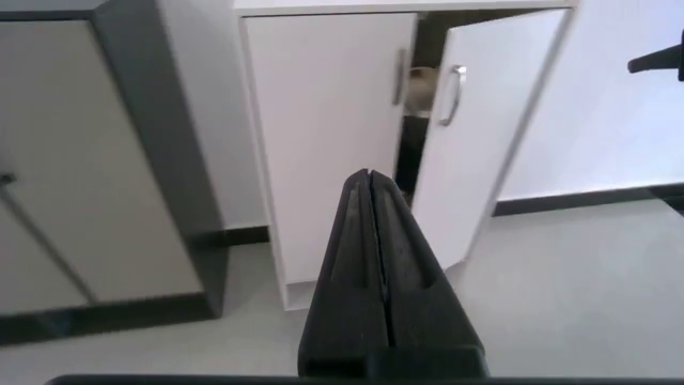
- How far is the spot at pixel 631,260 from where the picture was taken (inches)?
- 43.5 inches
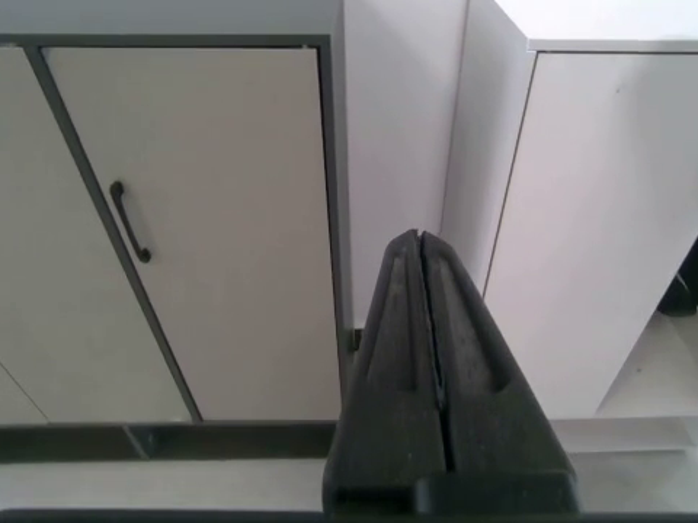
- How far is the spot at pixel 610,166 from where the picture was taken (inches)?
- 18.3 inches
